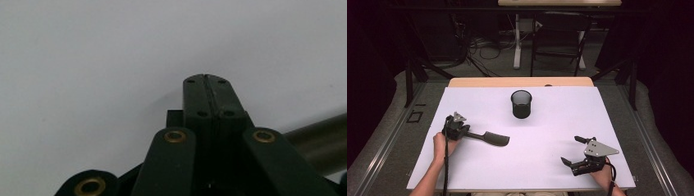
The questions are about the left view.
The comb handle at (346, 129) — depth?
1. 8.1cm
2. 13.4cm
1
I'd like to know which is nearer the camera: pixel (8, 7) or pixel (21, 164).
1. pixel (21, 164)
2. pixel (8, 7)
1
Report the depth difference of pixel (287, 22) with respect to pixel (244, 123).
1. 8.7cm
2. 6.1cm
3. 4.3cm
3
Compute the depth of pixel (7, 193) in camera coordinates.
1. 2.3cm
2. 23.5cm
3. 5.0cm
4. 10.8cm
4
how far away is pixel (68, 133) from the camera in this shot
1. 5.2cm
2. 11.5cm
2
Tell me the distance from the viewpoint to pixel (342, 13).
1. 5.6cm
2. 11.7cm
2
Please give distance of the comb handle at (346, 129) from pixel (342, 13).
1. 9.3cm
2. 6.6cm
3. 4.7cm
2
